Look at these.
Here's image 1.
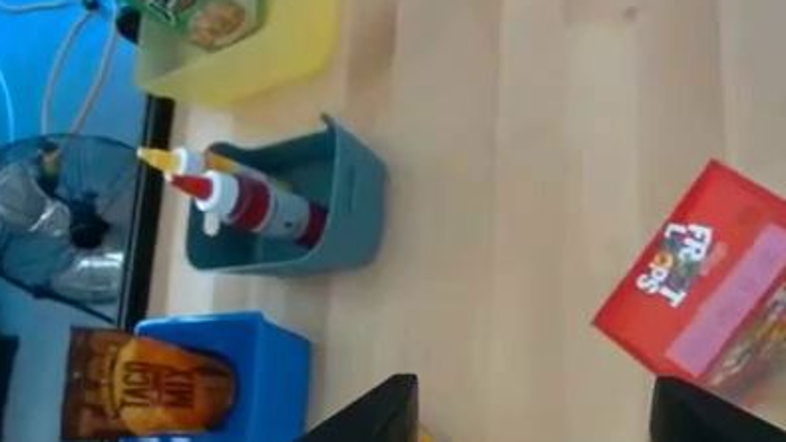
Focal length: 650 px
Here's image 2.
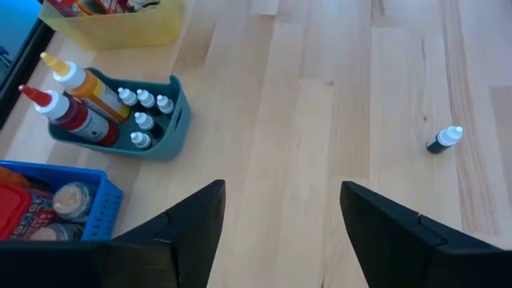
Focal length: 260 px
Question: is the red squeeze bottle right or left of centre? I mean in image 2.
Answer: left

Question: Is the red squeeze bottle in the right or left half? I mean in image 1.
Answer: left

